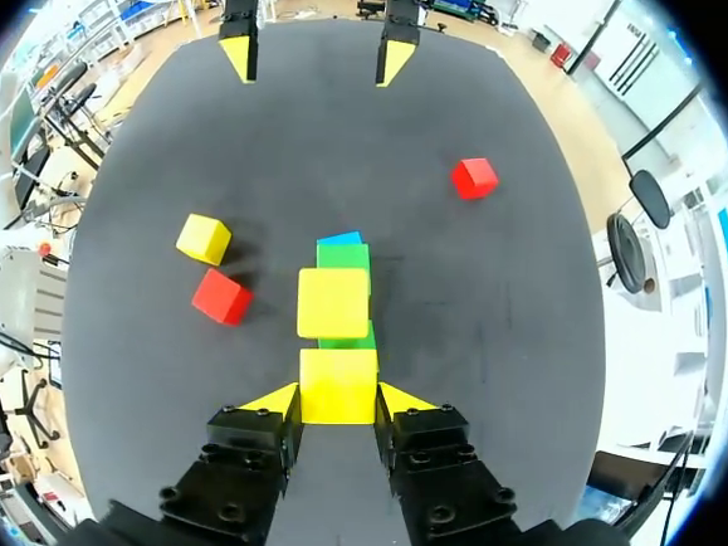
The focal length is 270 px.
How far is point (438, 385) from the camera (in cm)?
19.5
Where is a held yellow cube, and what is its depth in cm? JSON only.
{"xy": [338, 379], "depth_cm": 9.4}
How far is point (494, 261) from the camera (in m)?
0.22
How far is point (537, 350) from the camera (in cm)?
20.5
